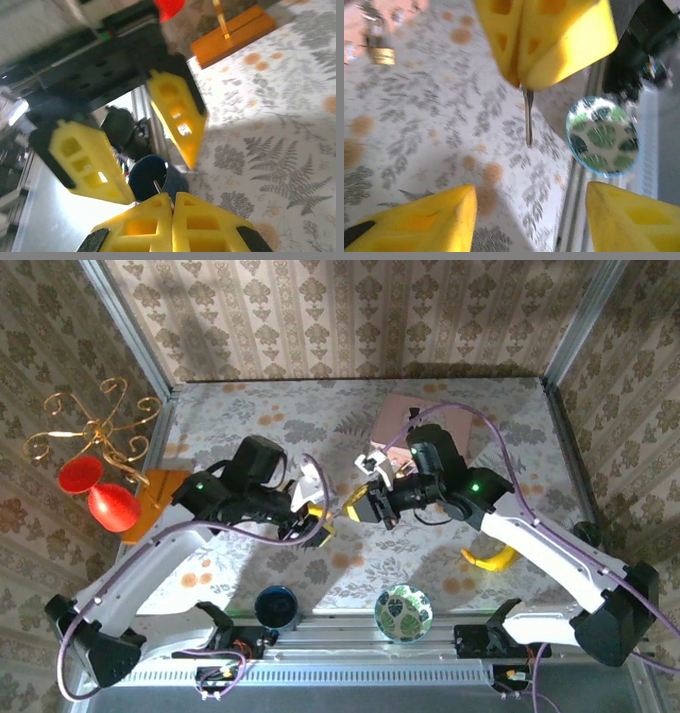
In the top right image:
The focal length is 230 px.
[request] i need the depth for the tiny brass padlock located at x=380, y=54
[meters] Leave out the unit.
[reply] 0.358
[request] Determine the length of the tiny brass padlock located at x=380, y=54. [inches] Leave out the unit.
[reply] 2.6
